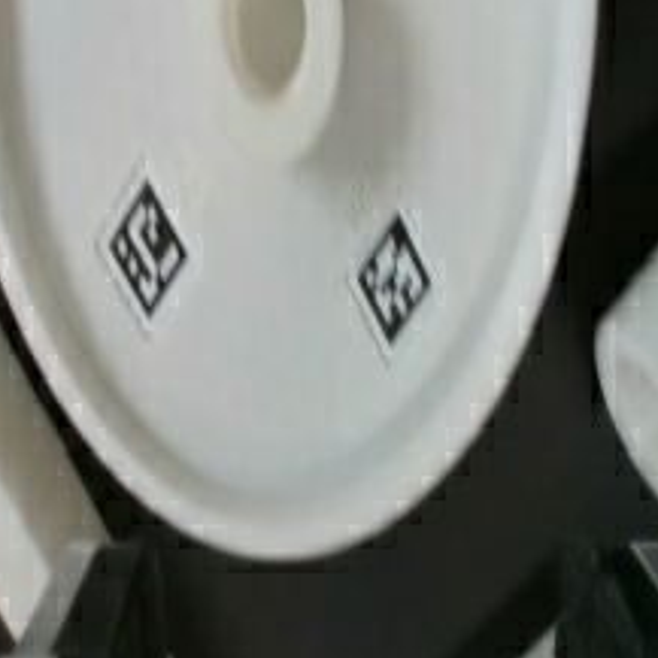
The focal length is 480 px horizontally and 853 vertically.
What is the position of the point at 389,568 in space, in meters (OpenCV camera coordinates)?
(0.025, 0.056, 0.199)

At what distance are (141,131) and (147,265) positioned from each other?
2.6cm

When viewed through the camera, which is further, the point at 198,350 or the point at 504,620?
the point at 504,620

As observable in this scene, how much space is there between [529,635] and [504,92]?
13.0 centimetres

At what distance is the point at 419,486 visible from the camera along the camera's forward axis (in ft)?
0.579

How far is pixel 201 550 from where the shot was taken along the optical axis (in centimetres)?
19.5

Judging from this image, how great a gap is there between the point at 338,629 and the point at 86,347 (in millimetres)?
117

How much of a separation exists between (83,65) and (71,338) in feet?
0.170

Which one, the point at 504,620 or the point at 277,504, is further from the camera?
the point at 504,620

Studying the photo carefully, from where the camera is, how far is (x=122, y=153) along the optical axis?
0.162 metres

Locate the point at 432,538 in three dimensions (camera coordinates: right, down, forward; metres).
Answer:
(0.042, 0.048, 0.198)

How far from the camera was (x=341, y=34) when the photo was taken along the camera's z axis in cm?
15.8

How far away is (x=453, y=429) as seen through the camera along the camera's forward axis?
18.1cm

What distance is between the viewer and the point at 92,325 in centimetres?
16.7

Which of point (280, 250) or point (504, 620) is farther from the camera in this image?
point (504, 620)

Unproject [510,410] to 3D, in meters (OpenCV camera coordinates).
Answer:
(0.072, 0.018, 0.189)

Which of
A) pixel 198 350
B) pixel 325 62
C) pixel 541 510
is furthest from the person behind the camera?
pixel 541 510

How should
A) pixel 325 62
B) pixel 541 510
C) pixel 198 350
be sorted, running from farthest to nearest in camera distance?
pixel 541 510
pixel 198 350
pixel 325 62

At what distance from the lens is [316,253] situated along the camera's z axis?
6.80 inches

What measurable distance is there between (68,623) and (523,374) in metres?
0.164

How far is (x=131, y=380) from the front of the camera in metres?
0.174

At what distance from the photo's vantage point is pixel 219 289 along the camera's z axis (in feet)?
0.567

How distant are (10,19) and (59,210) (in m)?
0.037
